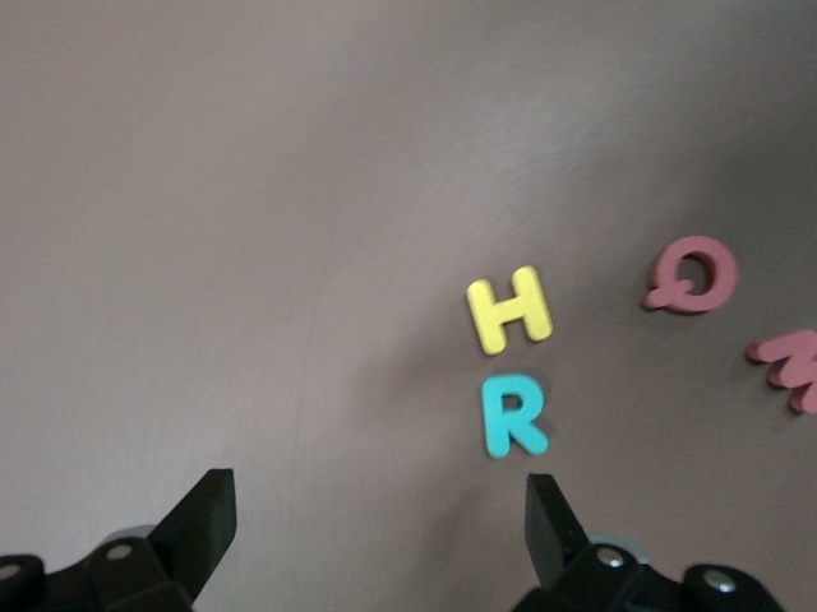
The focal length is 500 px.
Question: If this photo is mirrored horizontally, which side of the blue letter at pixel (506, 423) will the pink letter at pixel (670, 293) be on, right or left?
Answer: left

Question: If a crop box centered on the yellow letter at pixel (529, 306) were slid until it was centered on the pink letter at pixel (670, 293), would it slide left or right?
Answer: right

